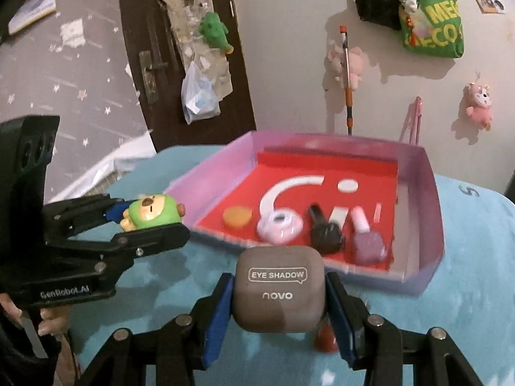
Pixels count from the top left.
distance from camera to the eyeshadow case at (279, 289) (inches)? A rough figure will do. about 4 inches
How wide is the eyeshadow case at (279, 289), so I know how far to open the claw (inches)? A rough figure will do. about 2 inches
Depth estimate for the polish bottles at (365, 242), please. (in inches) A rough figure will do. about 9 inches
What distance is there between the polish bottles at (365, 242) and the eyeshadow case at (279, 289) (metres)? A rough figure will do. about 0.14 metres
